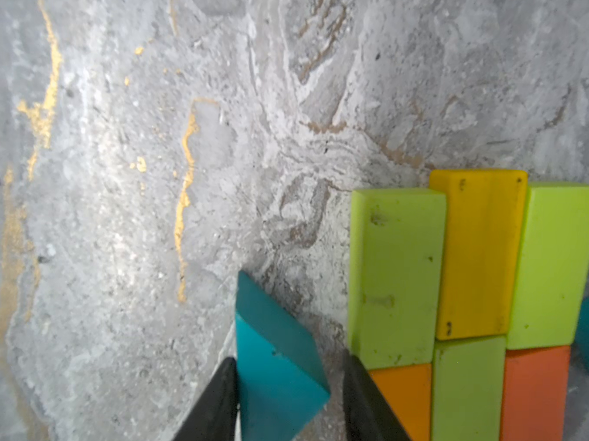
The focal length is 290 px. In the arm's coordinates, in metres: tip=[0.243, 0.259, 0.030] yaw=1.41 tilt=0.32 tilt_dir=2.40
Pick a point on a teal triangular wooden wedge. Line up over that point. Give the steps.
Teal triangular wooden wedge: at (277, 372)
Spot straight below the gripper: (295, 374)
Error right in the image ≈ -0.006 m
Error up in the image ≈ 0.008 m
Image right, in the arm's axes = (cos(yaw), sin(yaw)) = (cos(1.41), sin(1.41)) = (0.160, 0.987)
Image up, in the arm's axes = (-sin(yaw), cos(yaw)) = (-0.987, 0.160)
Move = error right * image right + error up * image up = -0.006 * (0.160, 0.987) + 0.008 * (-0.987, 0.160) = (-0.009, -0.005) m
Goal = tip + move = (0.243, 0.259) + (-0.009, -0.005) = (0.234, 0.254) m
Length of the move = sqrt((-0.009)^2 + (-0.005)^2) = 0.010 m
Lined up to begin with (within 0.02 m)? 0.010 < 0.02, so yes
